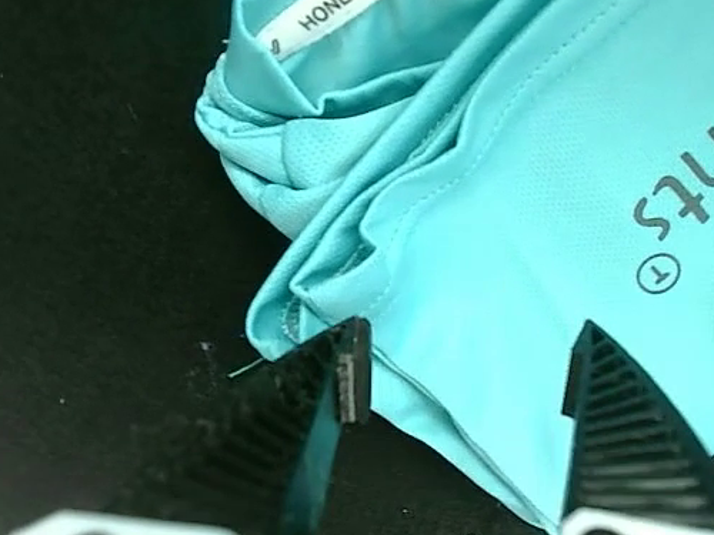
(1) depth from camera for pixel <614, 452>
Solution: 0.093 metres
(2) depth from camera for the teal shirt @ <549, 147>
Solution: 0.177 metres
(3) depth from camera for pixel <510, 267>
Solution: 0.189 metres
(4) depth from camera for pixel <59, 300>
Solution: 0.224 metres
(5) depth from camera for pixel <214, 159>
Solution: 0.197 metres
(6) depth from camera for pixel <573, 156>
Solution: 0.179 metres
